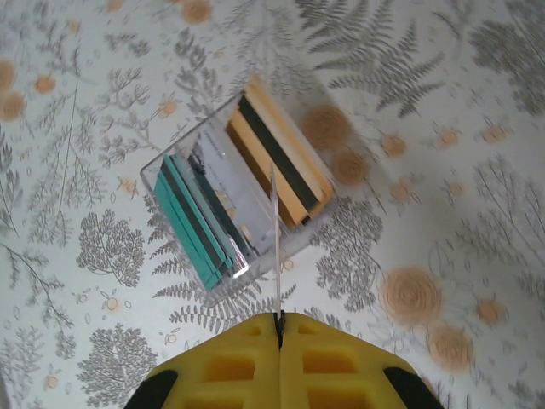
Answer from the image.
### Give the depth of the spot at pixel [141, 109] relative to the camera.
approximately 0.30 m

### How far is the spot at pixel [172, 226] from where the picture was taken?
approximately 0.23 m

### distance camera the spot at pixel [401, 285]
approximately 0.24 m

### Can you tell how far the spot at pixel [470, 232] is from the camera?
approximately 0.24 m

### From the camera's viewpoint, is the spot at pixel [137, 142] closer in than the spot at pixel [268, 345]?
no

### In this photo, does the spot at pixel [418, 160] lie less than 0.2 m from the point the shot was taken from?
no

